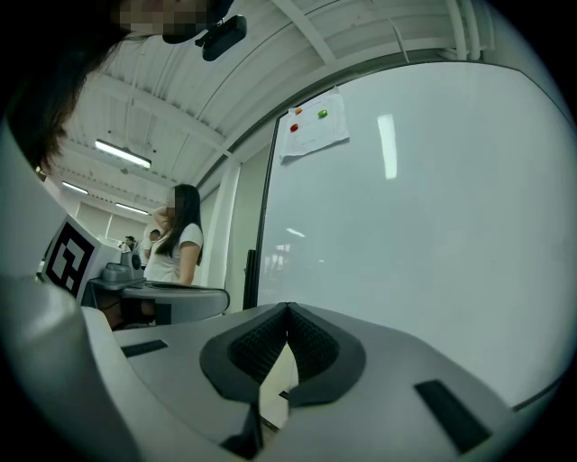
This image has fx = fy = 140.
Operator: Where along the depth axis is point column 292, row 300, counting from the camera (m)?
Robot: The depth is 0.237 m.
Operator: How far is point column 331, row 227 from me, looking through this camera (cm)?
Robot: I'd say 22.9 cm.
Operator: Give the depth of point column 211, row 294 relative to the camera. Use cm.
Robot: 12.3 cm or so.
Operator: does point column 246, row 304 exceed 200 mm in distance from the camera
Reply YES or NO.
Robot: YES
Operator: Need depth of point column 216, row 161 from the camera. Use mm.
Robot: It's 1993 mm away.
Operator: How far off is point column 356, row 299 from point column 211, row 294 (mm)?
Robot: My estimate is 187 mm.
